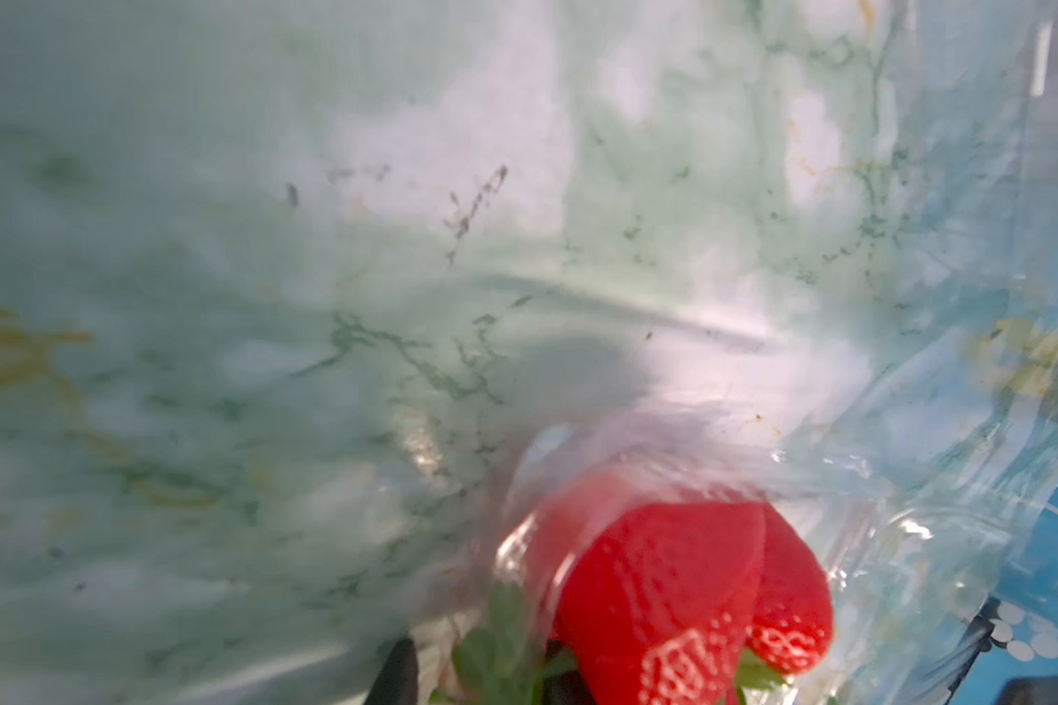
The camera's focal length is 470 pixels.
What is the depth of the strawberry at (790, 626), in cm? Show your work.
Actual size: about 3.0 cm
Edges: (785, 674), (801, 539)
Size in the image = sqrt((801 - 785)^2 + (674 - 539)^2) = 136 px
Distance = focal length * actual size / size in the image = 470 * 3.0 / 136 = 10.4 cm
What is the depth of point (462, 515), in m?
0.091
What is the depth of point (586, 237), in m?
0.081
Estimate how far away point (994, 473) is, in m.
0.276
